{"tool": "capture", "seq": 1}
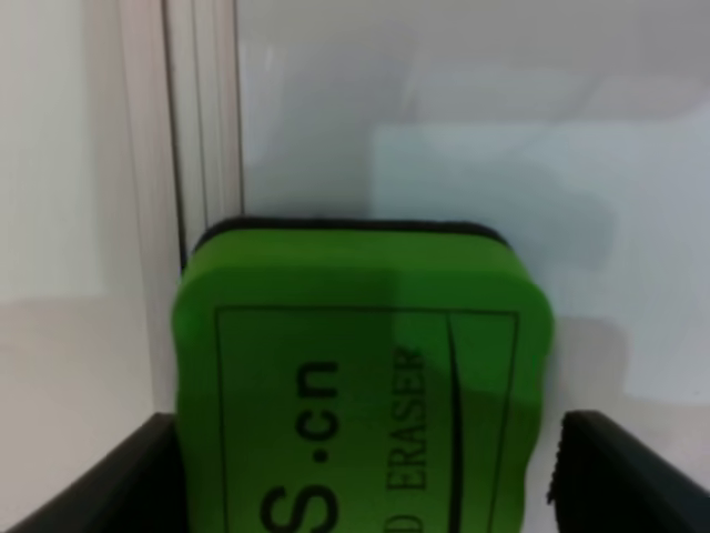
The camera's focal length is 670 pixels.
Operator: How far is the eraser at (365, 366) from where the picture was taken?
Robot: 10.3 cm
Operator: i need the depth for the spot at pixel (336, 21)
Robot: 11.3 cm
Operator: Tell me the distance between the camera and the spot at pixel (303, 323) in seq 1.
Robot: 9.9 cm
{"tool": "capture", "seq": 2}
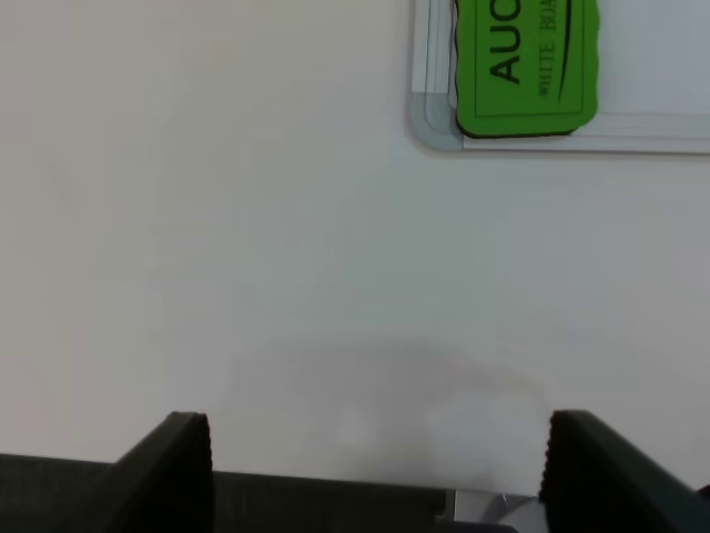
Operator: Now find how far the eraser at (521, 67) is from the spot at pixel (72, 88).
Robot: 21.3 cm
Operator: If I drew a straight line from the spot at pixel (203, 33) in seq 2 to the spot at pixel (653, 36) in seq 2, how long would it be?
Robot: 20.9 cm
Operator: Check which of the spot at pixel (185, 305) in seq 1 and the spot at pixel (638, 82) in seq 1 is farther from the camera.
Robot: the spot at pixel (638, 82) in seq 1
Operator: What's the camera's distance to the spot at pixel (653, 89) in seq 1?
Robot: 11.9 cm
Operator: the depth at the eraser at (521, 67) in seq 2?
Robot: 29.0 cm
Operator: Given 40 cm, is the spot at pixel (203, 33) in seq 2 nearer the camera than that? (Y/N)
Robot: Y
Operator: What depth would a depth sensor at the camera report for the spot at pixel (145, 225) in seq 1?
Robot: 12.6 cm
